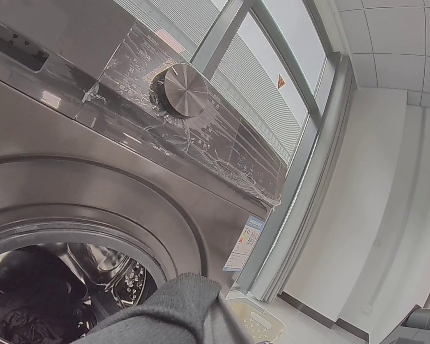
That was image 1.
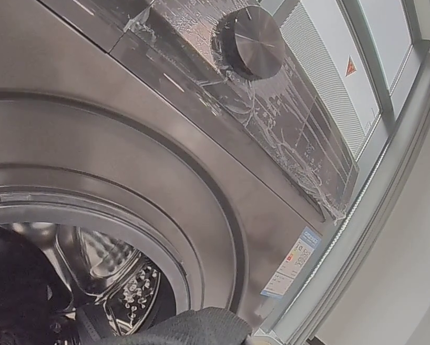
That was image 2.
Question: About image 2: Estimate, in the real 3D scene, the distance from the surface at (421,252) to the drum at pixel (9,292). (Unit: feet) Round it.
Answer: 9

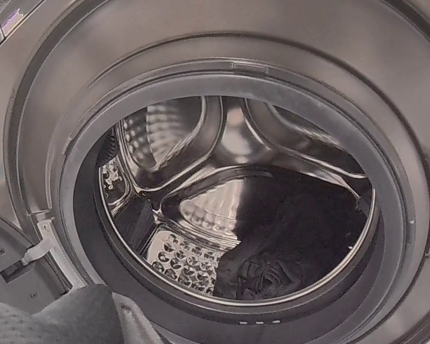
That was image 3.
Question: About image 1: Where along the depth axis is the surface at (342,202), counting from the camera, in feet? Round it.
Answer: 7

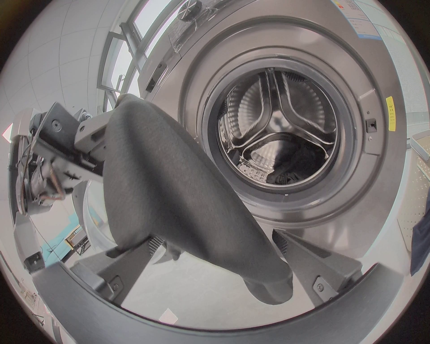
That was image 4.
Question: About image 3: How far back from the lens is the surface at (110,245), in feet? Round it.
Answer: 1

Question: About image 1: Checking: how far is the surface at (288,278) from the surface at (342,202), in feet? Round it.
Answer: 3

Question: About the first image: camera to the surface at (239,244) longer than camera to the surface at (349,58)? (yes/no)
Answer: No.

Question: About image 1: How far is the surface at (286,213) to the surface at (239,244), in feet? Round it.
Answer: 6

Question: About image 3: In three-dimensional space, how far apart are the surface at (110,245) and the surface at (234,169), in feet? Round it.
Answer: 1

